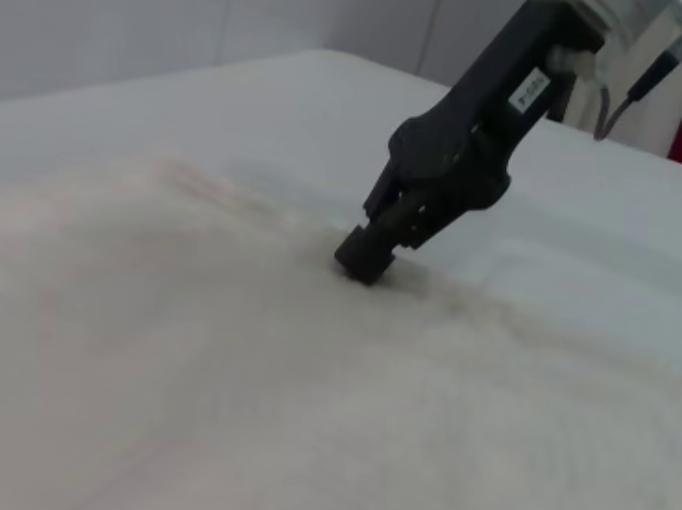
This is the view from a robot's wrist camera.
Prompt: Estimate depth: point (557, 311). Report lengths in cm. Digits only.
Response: 56.5

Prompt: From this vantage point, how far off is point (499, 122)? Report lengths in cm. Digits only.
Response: 47.9

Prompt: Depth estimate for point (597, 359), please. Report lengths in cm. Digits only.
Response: 52.3

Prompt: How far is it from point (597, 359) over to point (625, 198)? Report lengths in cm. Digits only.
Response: 29.9

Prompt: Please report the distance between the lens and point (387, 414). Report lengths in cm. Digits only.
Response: 42.2

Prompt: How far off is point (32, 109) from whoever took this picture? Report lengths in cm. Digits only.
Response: 64.5

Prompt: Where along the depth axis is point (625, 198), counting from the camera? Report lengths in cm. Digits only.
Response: 79.8

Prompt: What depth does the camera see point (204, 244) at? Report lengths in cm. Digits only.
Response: 52.5

